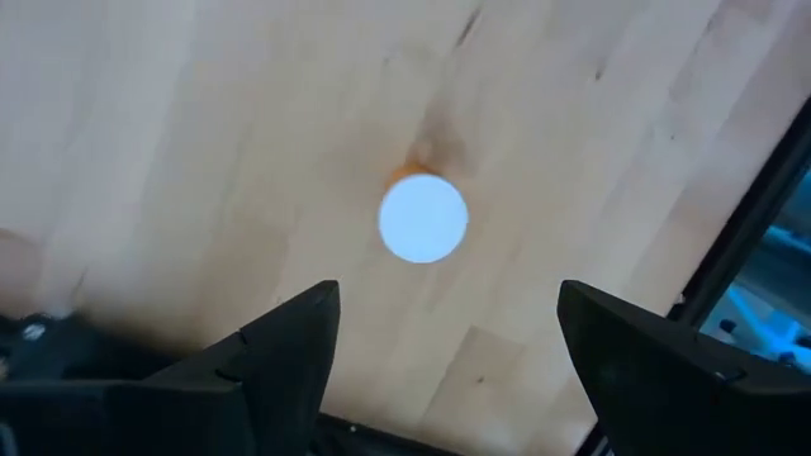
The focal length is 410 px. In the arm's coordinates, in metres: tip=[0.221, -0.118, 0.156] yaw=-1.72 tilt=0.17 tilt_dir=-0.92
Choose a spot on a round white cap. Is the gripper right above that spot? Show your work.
Round white cap: pixel (423, 208)
Where the gripper would land: (406, 224)
Error right in the image ~ 0.009 m
Error up in the image ~ 0.007 m
Image right, in the arm's axes = (cos(yaw), sin(yaw)) = (cos(-1.72), sin(-1.72)) = (-0.149, -0.989)
Image up, in the arm's axes = (-sin(yaw), cos(yaw)) = (0.989, -0.149)
Move = error right * image right + error up * image up = 0.009 * (-0.149, -0.989) + 0.007 * (0.989, -0.149) = (0.006, -0.010) m
Target = tip + move = (0.221, -0.118) + (0.006, -0.010) = (0.227, -0.128) m
Distance to move = sqrt(0.006**2 + (-0.010)**2) = 0.012 m
Lined up (within 0.02 m)? 0.012 < 0.02, so yes
